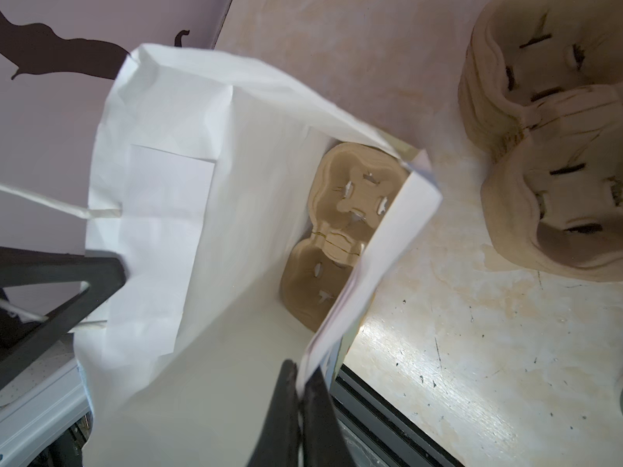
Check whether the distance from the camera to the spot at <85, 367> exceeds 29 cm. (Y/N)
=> N
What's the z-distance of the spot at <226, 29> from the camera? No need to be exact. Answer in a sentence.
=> From the viewpoint of this photo, the spot at <226, 29> is 47 cm away.
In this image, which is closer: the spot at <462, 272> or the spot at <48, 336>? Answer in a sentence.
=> Looking at the spot at <462, 272> and the spot at <48, 336>, what sits nearer the lens is the spot at <48, 336>.
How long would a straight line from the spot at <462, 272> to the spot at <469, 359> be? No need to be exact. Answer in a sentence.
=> Between the spot at <462, 272> and the spot at <469, 359>, the distance is 10 cm.
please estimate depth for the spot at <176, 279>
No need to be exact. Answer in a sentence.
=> Relative to the camera, the spot at <176, 279> sits at a depth of 16 cm.
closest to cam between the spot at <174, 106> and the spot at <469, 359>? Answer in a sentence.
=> Of the two, the spot at <174, 106> and the spot at <469, 359>, the one nearest the camera is the spot at <174, 106>.
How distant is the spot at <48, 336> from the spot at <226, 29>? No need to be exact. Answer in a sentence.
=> The direct distance between the spot at <226, 29> and the spot at <48, 336> works out to 54 cm.
